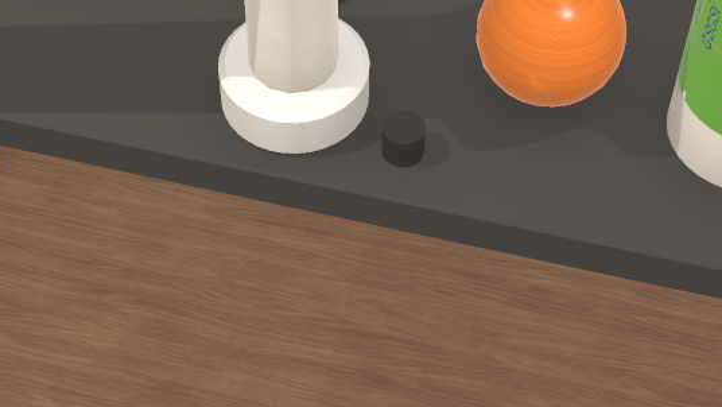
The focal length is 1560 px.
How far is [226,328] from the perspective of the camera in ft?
5.685

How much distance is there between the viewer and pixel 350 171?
2.828 ft

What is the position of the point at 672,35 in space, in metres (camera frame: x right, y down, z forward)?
(0.182, -0.098, 0.922)

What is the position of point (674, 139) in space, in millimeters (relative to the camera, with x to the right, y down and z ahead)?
(172, -35, 869)

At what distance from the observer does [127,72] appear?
903mm

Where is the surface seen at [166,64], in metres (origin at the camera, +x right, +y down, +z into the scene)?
(-0.114, -0.081, 0.907)

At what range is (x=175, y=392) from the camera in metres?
1.685

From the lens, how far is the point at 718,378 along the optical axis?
67.12 inches

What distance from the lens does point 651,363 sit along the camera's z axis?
5.625ft

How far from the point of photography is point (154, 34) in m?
0.920

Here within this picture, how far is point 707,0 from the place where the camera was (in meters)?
0.785

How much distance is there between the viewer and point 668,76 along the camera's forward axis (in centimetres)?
90.4
